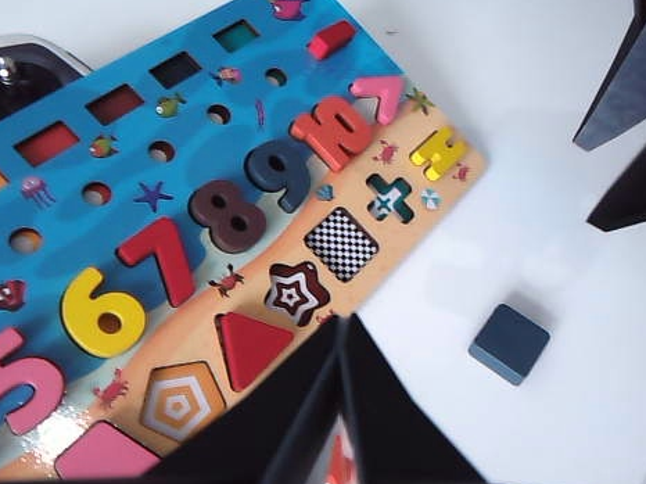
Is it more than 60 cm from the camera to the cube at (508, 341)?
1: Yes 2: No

2

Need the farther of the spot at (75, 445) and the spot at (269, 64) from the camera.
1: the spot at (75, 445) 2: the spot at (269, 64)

2

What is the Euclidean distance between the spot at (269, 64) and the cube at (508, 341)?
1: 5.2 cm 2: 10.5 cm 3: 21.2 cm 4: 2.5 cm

3

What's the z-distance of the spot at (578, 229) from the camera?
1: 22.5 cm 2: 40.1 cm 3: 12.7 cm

2

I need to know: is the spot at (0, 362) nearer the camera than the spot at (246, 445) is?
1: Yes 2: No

2

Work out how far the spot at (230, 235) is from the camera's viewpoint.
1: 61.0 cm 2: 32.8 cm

2

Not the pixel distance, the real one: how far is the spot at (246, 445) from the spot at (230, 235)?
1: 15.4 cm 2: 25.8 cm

2

